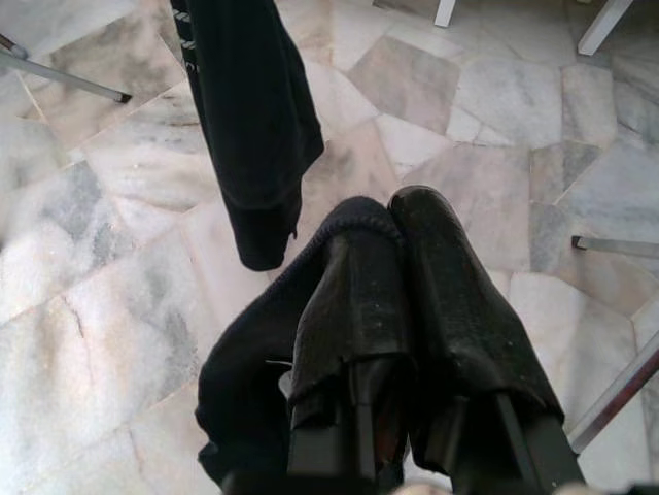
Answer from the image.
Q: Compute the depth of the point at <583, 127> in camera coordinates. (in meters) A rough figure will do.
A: Roughly 1.02 m from the viewpoint.
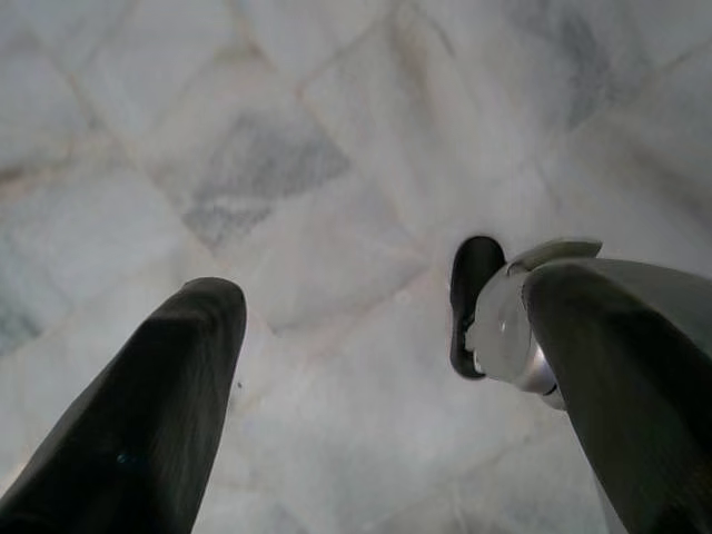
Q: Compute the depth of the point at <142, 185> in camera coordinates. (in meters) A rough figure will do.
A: Roughly 0.66 m from the viewpoint.
